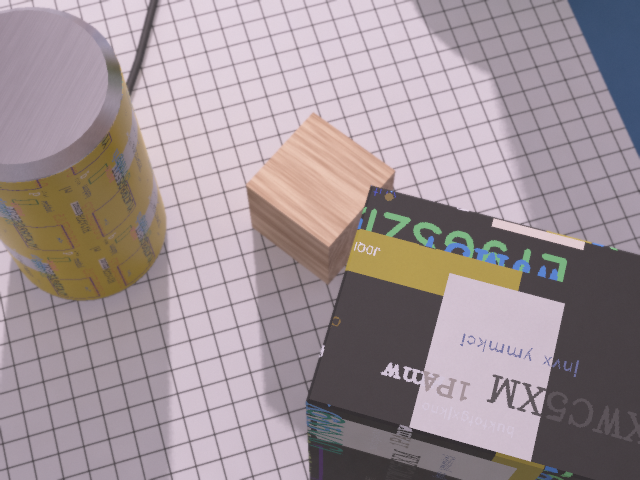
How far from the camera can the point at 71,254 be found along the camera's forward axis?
0.413m

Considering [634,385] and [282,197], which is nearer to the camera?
[634,385]

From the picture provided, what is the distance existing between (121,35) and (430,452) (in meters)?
0.289

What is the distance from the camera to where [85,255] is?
0.417 m

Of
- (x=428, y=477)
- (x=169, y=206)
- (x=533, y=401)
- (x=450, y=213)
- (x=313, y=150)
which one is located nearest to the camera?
(x=533, y=401)

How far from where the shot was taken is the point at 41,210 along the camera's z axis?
1.232 ft

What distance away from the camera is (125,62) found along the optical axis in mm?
508

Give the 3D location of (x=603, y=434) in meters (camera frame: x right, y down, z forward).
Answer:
(0.072, 0.050, 0.284)

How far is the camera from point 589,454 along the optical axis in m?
0.282

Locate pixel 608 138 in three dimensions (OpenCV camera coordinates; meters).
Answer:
(0.128, -0.045, 0.493)

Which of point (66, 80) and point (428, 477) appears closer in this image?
point (428, 477)

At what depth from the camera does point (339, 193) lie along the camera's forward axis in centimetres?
43.6

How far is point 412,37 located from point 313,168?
0.108m

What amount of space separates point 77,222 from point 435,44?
0.202 meters

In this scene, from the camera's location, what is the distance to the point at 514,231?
0.306m

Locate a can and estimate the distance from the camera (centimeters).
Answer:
[72, 160], 35.6 centimeters

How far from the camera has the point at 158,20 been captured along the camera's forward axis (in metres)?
0.517

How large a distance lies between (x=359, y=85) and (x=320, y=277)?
0.313 ft
